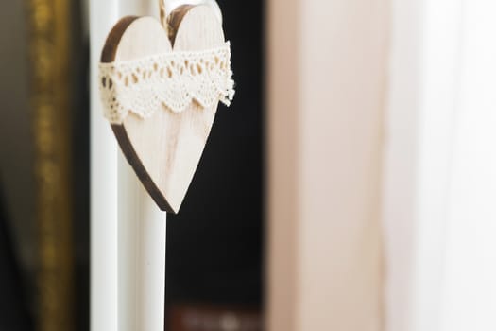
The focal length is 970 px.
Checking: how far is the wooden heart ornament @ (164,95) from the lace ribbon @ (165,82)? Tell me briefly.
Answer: ~0.6cm
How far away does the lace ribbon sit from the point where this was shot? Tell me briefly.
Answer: Looks like 45.9cm.
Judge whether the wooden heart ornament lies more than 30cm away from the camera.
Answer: Yes.
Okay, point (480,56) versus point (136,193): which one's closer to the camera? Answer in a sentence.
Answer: That would be point (136,193).
